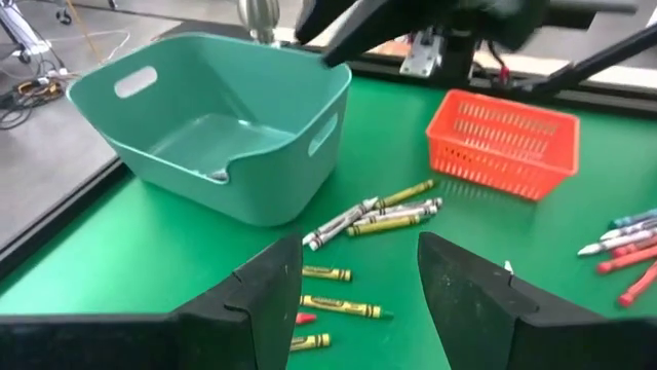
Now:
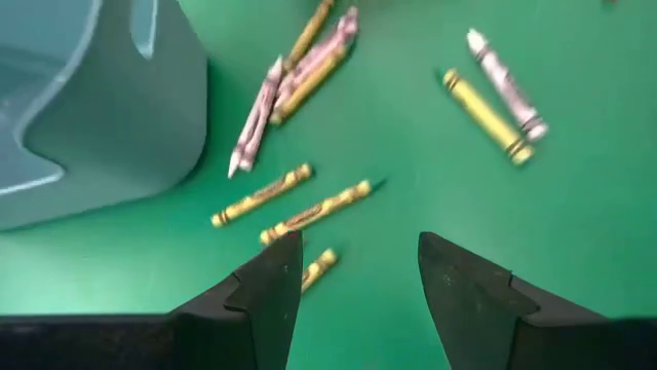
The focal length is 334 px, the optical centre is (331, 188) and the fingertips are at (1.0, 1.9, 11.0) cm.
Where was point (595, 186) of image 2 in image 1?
out of view
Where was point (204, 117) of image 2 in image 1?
[309, 200]
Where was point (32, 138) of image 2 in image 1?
[233, 164]
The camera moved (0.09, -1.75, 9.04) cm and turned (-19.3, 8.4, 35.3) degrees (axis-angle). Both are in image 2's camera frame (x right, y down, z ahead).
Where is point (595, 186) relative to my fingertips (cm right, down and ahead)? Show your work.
In image 1: out of view, so can't triangulate
Estimated depth ≈ 18.5 cm
Right of the camera ≈ 14.9 cm
Down from the camera ≈ -0.1 cm
Offset = (right, down, depth) - fingertips = (14.9, -0.1, 18.5) - (1.0, 1.9, 11.0) = (13.9, -2.0, 7.5) cm
Between the fingers? no
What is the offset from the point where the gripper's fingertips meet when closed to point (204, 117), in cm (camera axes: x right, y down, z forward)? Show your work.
In image 1: (309, 200)
Lens distortion: small
Without the rotation = (309, 200) rotated by (19.3, -8.4, -35.3) degrees = (237, 118)
Parallax in x = 237 - 204 = 33 px
Pixels from centre = 237 - 331 = -94 px
Depth = (focal length * move right - pixels from centre * move ahead) / parallax = (334 * 0.09 - (-94) * 9.04) / 33 = (30.06 - (-849.76)) / 33 = 879.82 / 33 = 26.7 cm
Right of the camera = (x - centre x) * depth / focal length = (204 - 331) * 26.7 / 334 = -10.2 cm
Down from the camera = (y - centre y) * depth / focal length = (117 - 188) * 26.7 / 334 = -5.7 cm
Offset = (right, down, depth) - fingertips = (-10.2, -5.7, 26.7) - (1.0, 1.9, 11.0) = (-11.2, -7.6, 15.7) cm
Between the fingers? no
